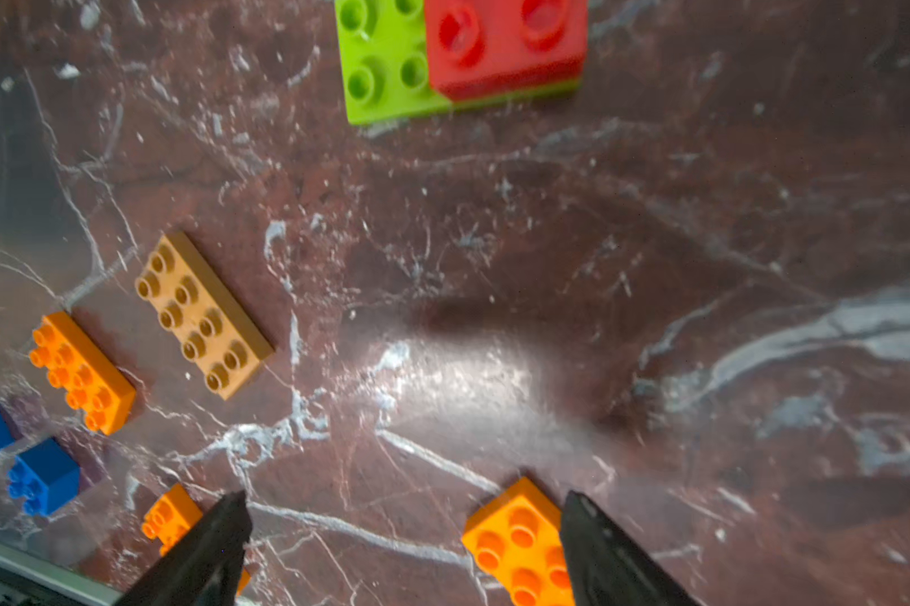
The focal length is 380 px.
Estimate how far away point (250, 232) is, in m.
0.15
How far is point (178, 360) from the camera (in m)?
0.19
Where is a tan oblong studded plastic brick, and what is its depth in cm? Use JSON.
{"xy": [198, 309], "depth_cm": 15.9}
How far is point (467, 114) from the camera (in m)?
0.11
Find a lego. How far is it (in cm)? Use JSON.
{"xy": [81, 373], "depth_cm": 20.2}
